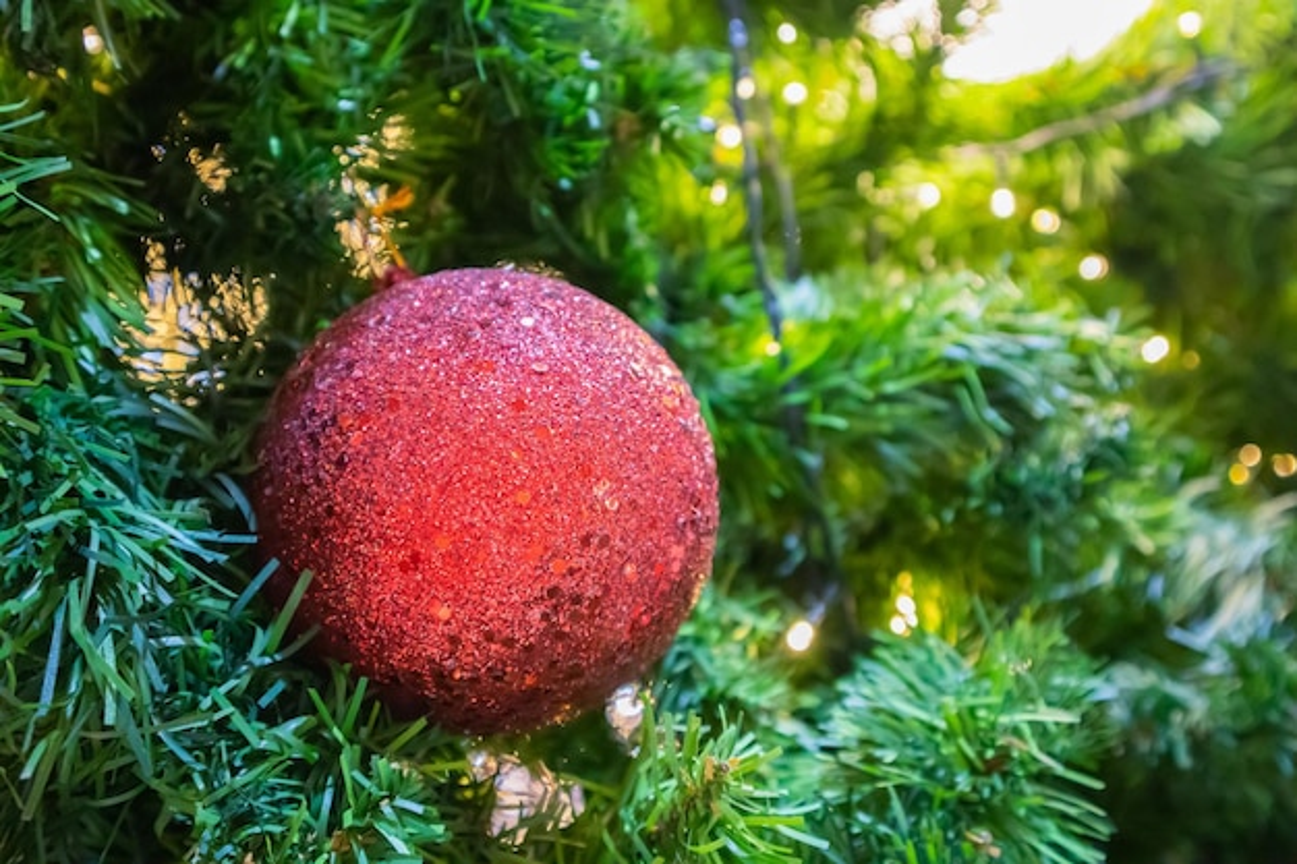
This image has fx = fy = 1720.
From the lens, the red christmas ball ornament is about 0.291 m away.
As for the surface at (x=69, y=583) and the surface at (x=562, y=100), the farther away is the surface at (x=562, y=100).
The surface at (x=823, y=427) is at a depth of 0.389 m.
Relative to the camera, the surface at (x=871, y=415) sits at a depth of 0.384 m.
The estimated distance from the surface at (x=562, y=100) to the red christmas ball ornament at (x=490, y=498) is 0.091 m.
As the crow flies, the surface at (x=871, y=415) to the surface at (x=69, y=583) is 0.180 m.
